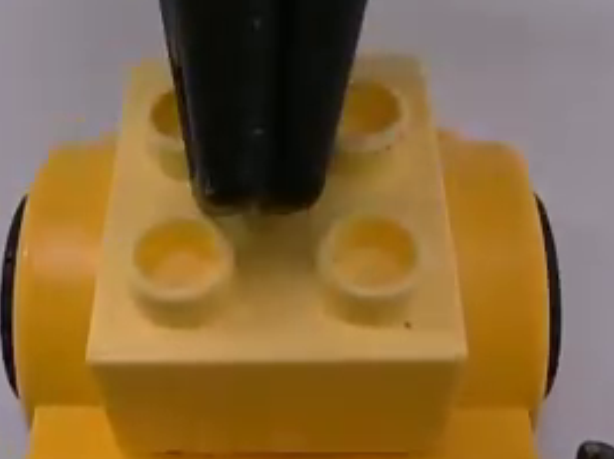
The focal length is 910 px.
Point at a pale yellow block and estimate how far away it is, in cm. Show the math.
Location: (275, 397)
Opposite edges: (103, 258), (454, 254)
Apparent size = sqrt((454 - 103)**2 + (258 - 254)**2) = 351 px
True size ~ 3.0 cm
Distance from the camera = focal length * true size / apparent size = 910 * 3.0 / 351 = 7.8 cm
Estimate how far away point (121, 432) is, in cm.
8.2
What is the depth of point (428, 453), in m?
0.086
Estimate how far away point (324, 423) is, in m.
0.080
